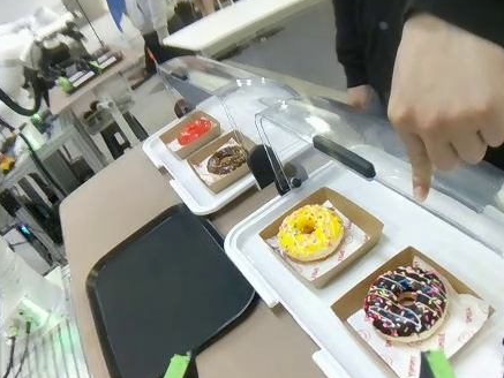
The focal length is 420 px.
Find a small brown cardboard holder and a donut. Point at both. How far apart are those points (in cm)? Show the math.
Small brown cardboard holder: pixel (373, 227), depth ≈ 55.4 cm
Donut: pixel (310, 233), depth ≈ 57.6 cm
Gap in the image plane ≈ 8.4 cm
Depth gap = 57.6 − 55.4 = 2.2 cm
Total distance = √(gap in the image plane² + depth gap²) = √(8.4² + 2.2²) = 8.7 cm
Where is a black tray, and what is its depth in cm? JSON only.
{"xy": [167, 290], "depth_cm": 65.2}
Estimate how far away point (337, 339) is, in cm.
48.1
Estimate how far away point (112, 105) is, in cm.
201.4
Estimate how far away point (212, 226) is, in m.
0.70
